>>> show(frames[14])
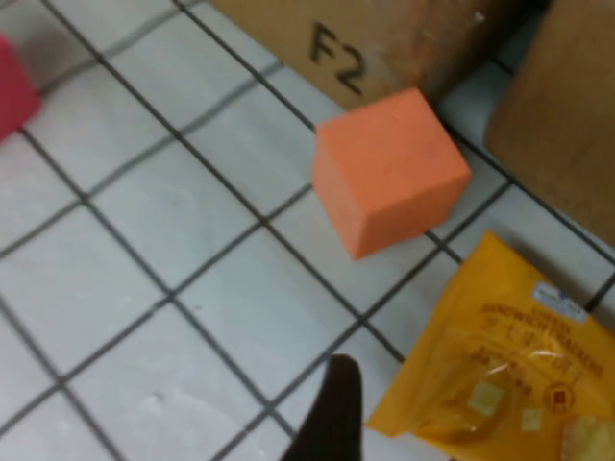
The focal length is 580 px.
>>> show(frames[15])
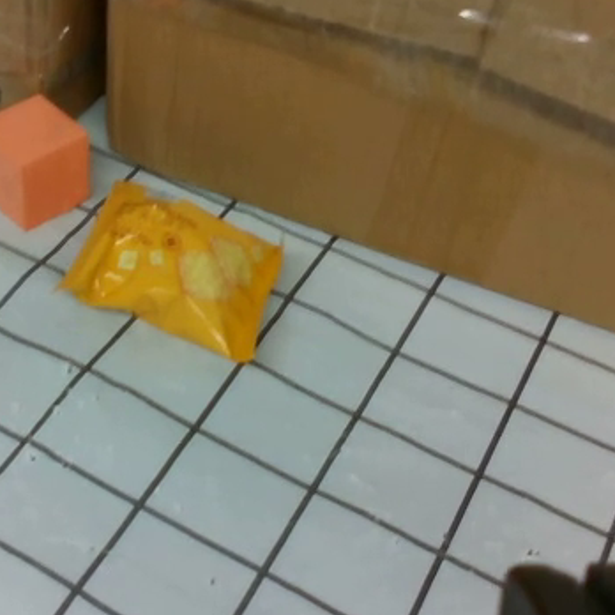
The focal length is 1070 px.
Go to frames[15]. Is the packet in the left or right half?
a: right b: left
b
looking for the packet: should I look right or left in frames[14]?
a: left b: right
b
